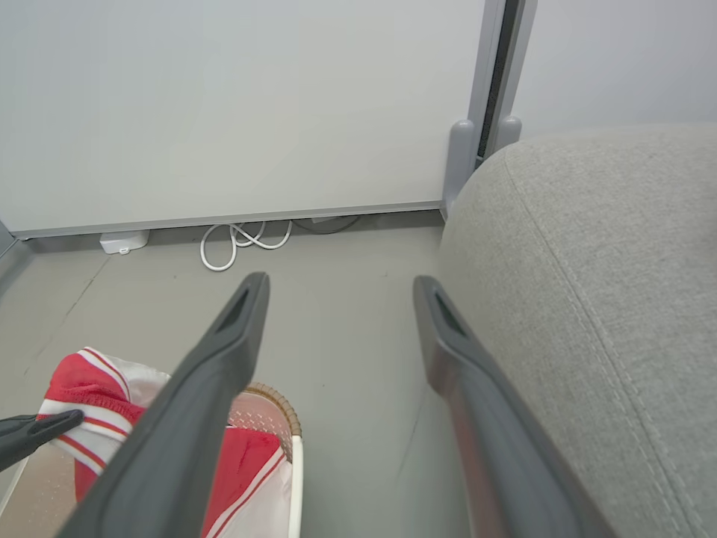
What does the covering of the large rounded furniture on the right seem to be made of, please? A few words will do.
Light grey woven fabric
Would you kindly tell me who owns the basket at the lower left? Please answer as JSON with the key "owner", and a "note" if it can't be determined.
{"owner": null, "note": "The photo can't show who owns the basket."}
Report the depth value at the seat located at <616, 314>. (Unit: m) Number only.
0.20
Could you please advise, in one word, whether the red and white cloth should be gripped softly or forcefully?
Softly
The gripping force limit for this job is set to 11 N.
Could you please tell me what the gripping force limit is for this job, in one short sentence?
The gripping force limit is 11 N.
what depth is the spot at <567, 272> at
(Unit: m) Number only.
0.23
